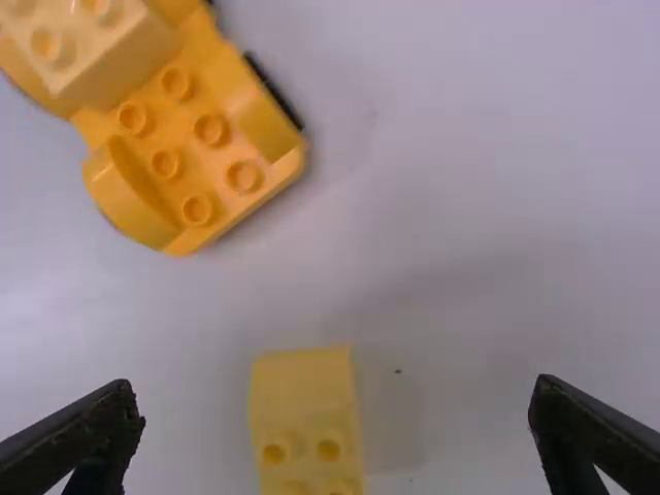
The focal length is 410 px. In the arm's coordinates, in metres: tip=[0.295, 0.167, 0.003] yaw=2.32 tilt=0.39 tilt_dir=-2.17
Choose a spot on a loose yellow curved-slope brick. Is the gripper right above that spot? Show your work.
Loose yellow curved-slope brick: pixel (302, 407)
Spot straight below the gripper: (342, 362)
Error right in the image ≈ -0.011 m
Error up in the image ≈ -0.010 m
Image right, in the arm's axes = (cos(yaw), sin(yaw)) = (cos(2.32), sin(2.32)) = (-0.681, 0.732)
Image up, in the arm's axes = (-sin(yaw), cos(yaw)) = (-0.732, -0.681)
Move = error right × image right + error up × image up = -0.011 × (-0.681, 0.732) + (-0.010) × (-0.732, -0.681) = (0.015, -0.001) m
Target = tip + move = (0.295, 0.167) + (0.015, -0.001) = (0.310, 0.166) m
Length of the move = √(0.015² + (-0.001)²) = 0.015 m
Lined up (within 0.02 m)? 0.015 < 0.02, so yes
